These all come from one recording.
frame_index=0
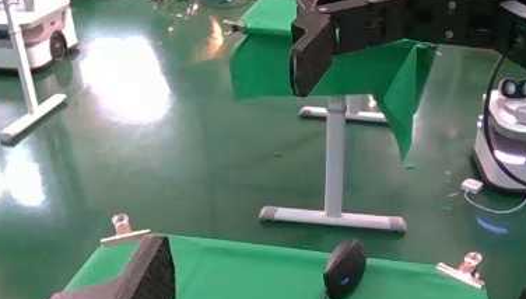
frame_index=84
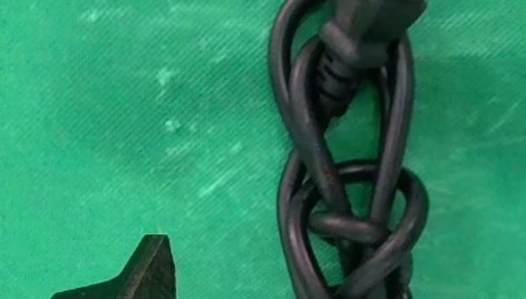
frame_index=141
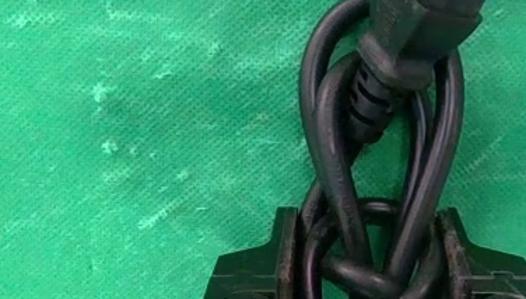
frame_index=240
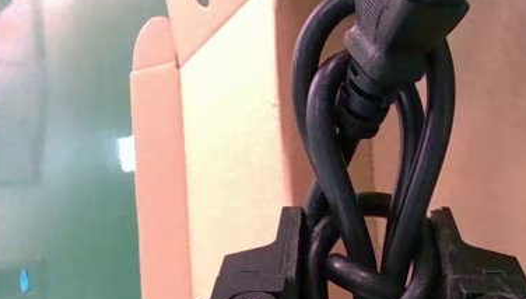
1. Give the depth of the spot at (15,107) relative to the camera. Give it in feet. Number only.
2.0
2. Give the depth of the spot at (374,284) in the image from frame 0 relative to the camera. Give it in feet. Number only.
2.8
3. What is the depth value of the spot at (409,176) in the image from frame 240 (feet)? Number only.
0.5
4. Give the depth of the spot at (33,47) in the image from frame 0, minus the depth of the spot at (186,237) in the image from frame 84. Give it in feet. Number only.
11.1
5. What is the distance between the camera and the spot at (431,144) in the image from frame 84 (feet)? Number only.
0.6
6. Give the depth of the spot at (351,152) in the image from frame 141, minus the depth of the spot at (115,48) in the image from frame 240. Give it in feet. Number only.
-1.1
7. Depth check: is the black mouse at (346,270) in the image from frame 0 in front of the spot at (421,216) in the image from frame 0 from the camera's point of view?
Yep.
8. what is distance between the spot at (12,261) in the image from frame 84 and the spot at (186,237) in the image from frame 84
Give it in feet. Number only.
0.2
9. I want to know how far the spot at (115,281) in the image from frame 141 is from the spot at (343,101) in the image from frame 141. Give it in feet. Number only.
0.3
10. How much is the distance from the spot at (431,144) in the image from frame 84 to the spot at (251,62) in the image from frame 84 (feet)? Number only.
0.2
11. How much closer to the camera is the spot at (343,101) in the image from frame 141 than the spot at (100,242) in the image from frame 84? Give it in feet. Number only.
0.2
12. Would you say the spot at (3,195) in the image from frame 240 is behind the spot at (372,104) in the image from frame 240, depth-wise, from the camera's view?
Yep.
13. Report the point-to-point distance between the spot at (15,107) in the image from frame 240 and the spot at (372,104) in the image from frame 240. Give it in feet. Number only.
1.8
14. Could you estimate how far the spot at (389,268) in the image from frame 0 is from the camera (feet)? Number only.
2.9
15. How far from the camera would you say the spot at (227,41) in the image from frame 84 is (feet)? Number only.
0.6
